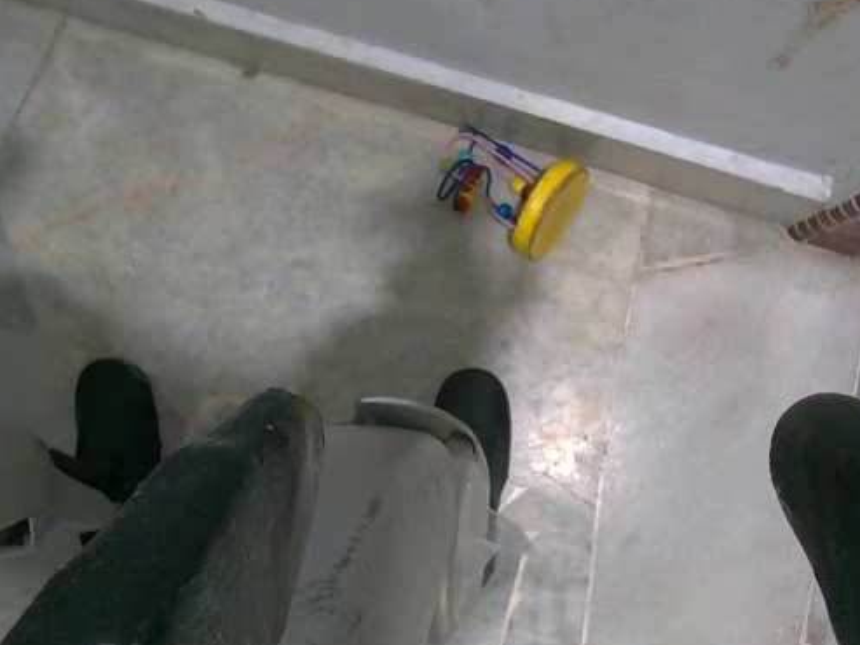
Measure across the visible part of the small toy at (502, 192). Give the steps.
True size ≈ 12.0 cm
Endpoints: (443, 173), (574, 216)
Apparent size = √((574 - 443)² + (216 - 173)²) = 138 px
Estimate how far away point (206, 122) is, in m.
0.632
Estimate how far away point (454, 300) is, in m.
0.628
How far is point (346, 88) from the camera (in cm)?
60.5
